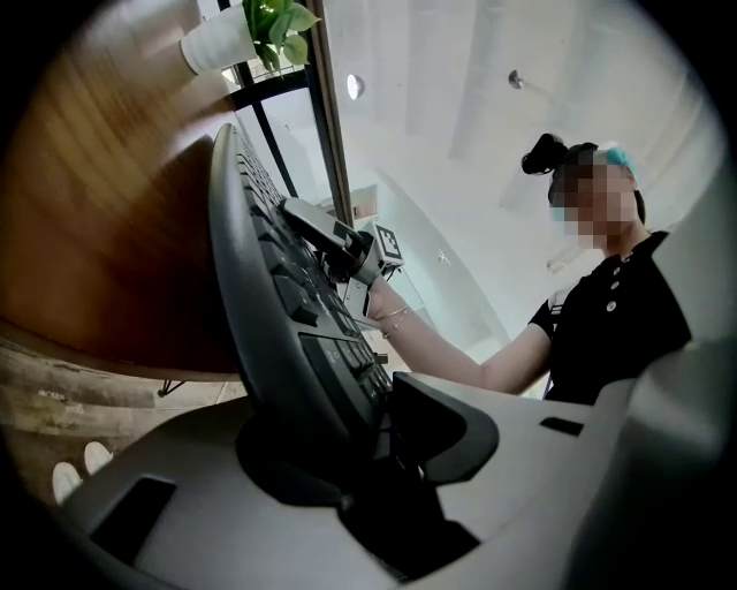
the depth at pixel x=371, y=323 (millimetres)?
209

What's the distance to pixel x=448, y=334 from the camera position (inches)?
135.4

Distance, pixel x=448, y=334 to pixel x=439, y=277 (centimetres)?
124.3

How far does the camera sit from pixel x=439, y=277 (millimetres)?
3469

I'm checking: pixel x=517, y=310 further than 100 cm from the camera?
Yes

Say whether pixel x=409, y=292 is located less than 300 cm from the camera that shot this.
No

